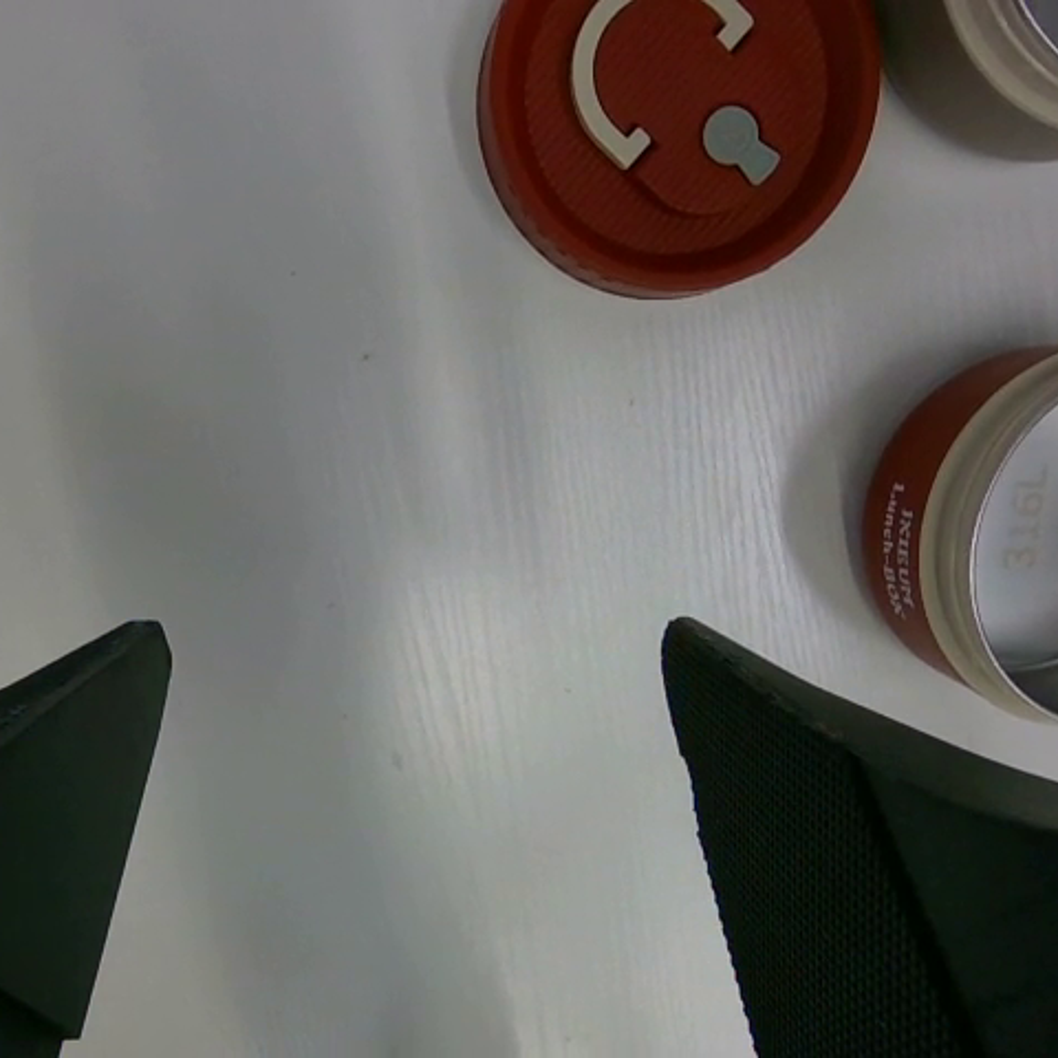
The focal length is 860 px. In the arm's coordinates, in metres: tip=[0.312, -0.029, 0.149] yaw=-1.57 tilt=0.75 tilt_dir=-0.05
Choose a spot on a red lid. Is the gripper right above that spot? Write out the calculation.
Red lid: pixel (671, 142)
Spot straight below the gripper: (391, 541)
Error right in the image ≈ 0.081 m
Error up in the image ≈ 0.119 m
Image right, in the arm's axes = (cos(yaw), sin(yaw)) = (cos(-1.57), sin(-1.57)) = (0.001, -1.000)
Image up, in the arm's axes = (-sin(yaw), cos(yaw)) = (1.000, 0.001)
Move = error right × image right + error up × image up = 0.081 × (0.001, -1.000) + 0.119 × (1.000, 0.001) = (0.119, -0.081) m
Goal = tip + move = (0.312, -0.029) + (0.119, -0.081) = (0.431, -0.110) m
Length of the move = √(0.119² + (-0.081)²) = 0.144 m
Lined up (within 0.02 m)? 0.144 ≥ 0.02, so no
